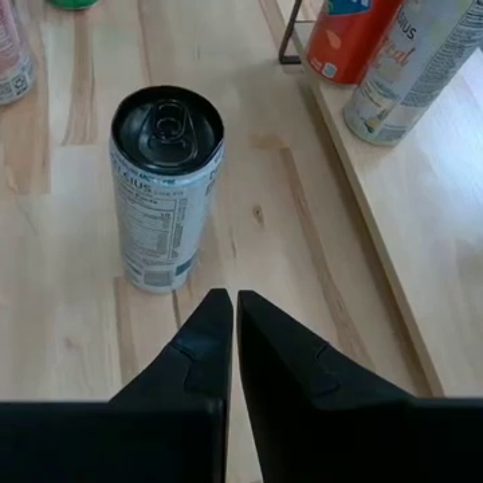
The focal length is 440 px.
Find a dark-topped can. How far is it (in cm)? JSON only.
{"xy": [165, 189], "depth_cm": 20.7}
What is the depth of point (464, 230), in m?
0.340
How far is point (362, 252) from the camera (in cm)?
37.3
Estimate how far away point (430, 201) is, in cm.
34.9
